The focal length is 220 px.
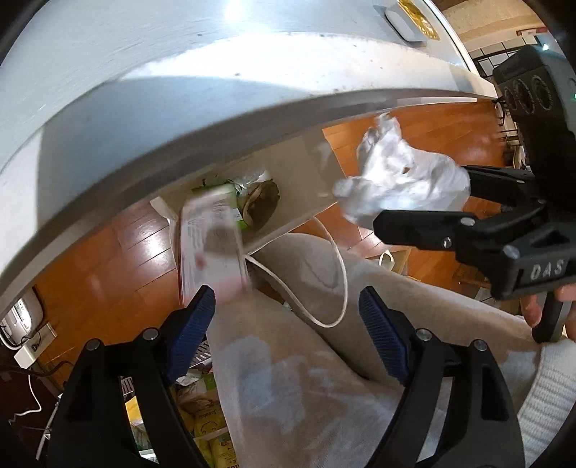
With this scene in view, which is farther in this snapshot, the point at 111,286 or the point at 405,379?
the point at 111,286

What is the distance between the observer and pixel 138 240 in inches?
24.35

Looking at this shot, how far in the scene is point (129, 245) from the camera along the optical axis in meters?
0.607

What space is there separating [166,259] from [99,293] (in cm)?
31.2

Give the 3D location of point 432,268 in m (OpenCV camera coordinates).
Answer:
(0.995, 0.223, 1.250)

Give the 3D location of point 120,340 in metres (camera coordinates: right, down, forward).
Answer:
(-0.624, 0.399, 0.594)

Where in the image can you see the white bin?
[306,161]

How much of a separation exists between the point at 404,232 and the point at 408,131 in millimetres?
1316

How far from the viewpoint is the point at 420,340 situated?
0.205 feet

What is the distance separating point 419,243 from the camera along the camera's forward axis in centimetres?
9.1

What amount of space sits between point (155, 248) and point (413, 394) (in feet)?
2.504

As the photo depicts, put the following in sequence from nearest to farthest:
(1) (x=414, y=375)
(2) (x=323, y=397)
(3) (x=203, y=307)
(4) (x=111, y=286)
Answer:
(1) (x=414, y=375), (3) (x=203, y=307), (2) (x=323, y=397), (4) (x=111, y=286)

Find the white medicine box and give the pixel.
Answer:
[210, 248]

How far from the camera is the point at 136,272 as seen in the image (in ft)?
2.036

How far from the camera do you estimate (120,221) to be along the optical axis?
58.5 cm

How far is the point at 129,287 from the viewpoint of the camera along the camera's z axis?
61.1cm

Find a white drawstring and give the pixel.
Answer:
(345, 280)

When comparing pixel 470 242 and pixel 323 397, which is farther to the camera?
pixel 323 397

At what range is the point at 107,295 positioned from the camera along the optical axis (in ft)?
1.889

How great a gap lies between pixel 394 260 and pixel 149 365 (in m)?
0.817
